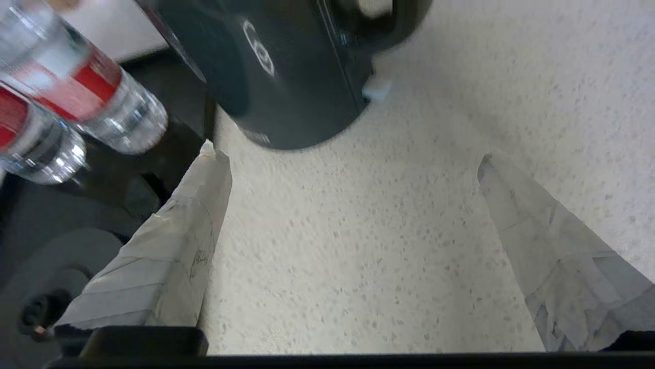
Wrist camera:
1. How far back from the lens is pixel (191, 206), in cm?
8.9
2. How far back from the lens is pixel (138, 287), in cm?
6.8
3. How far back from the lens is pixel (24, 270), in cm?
27.4
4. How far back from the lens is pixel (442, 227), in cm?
21.2
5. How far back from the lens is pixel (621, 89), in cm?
21.8
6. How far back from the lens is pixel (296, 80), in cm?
21.2
